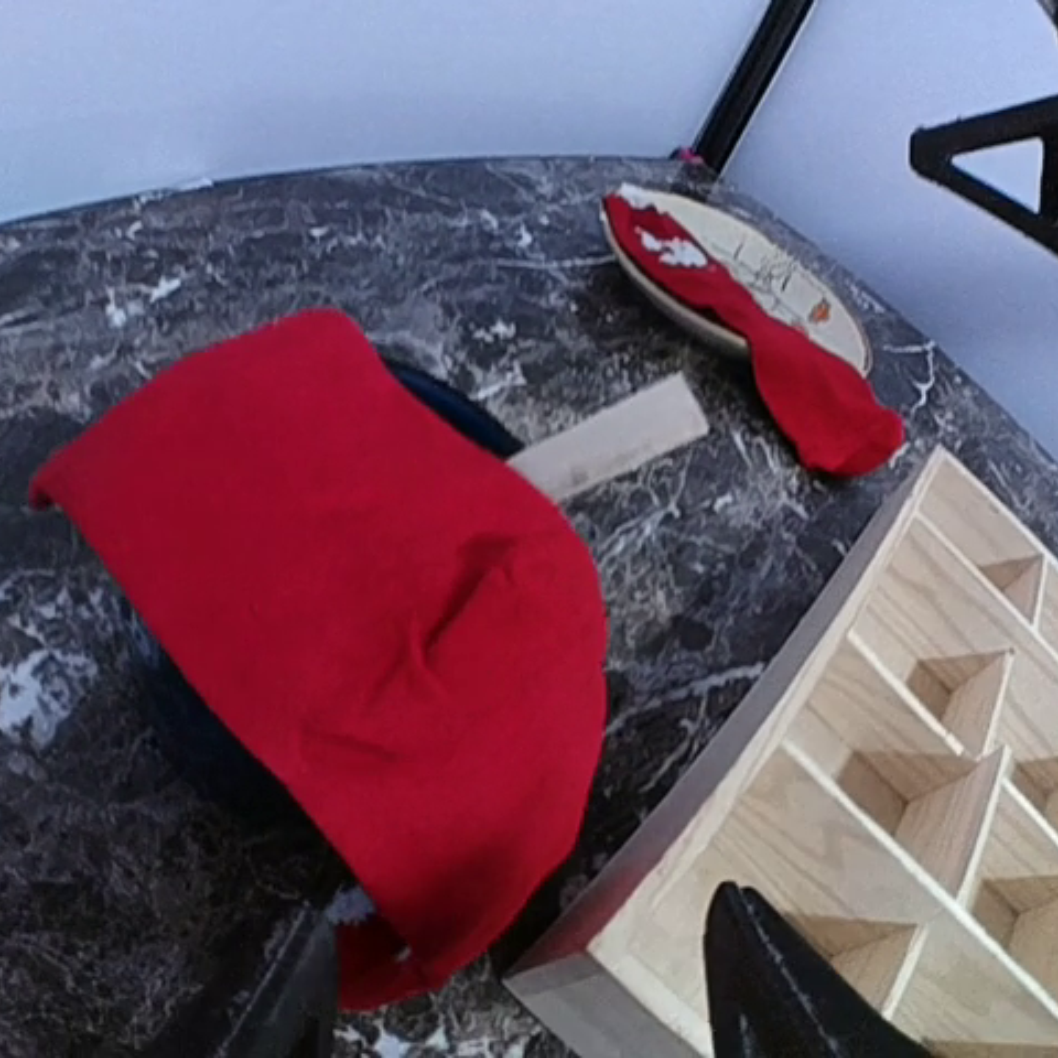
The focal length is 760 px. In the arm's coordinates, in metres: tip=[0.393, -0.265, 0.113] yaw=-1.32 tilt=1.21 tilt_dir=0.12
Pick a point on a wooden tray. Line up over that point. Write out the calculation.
Wooden tray: at (922, 781)
Where the gripper would land: (458, 969)
Gap right in the picture ≈ 0.183 m
Gap up in the picture ≈ 0.073 m
Picture right, in the arm's axes = (cos(yaw), sin(yaw)) = (cos(-1.32), sin(-1.32)) = (0.248, -0.969)
Picture up, in the arm's axes = (-sin(yaw), cos(yaw)) = (0.969, 0.248)
Move = gap right × picture right + gap up × picture up = 0.183 × (0.248, -0.969) + 0.073 × (0.969, 0.248) = (0.116, -0.159) m
Goal = tip + move = (0.393, -0.265) + (0.116, -0.159) = (0.509, -0.424) m
Length of the move = √(0.116² + (-0.159)²) = 0.197 m
Already lined up (within 0.02 m)? 0.197 ≥ 0.02, so no
